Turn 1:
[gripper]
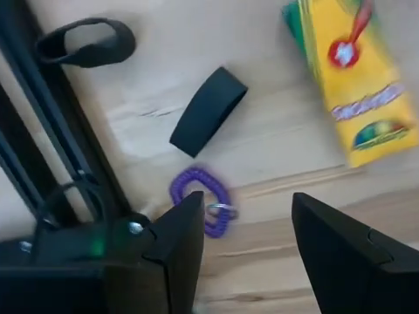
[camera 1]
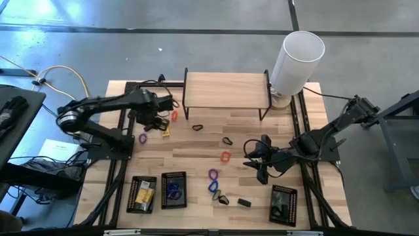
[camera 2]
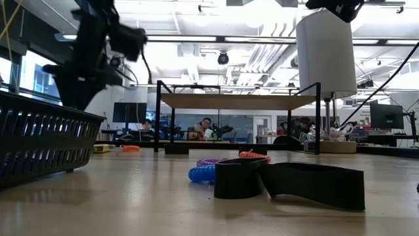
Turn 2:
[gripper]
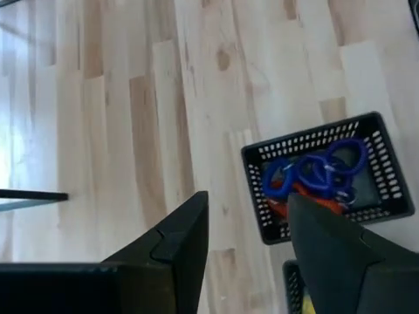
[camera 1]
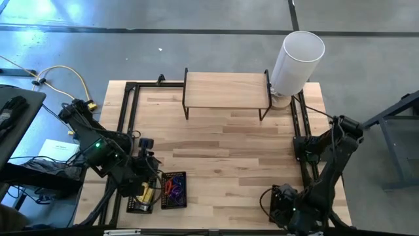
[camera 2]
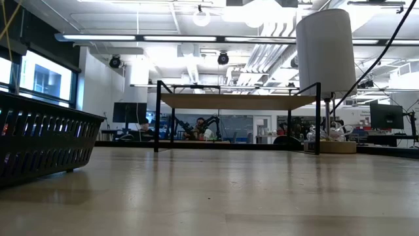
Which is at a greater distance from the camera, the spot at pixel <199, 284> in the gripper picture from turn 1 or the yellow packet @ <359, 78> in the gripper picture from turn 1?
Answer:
spot at pixel <199, 284> in the gripper picture from turn 1
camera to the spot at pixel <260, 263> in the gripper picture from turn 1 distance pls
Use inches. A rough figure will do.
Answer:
9
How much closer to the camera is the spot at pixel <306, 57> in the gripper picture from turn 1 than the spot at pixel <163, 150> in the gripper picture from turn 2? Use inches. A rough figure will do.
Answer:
11
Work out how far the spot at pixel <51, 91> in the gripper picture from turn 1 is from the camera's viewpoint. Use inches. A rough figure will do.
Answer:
7
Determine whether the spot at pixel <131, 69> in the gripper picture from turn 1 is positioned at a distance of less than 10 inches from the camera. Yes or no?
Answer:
Yes.
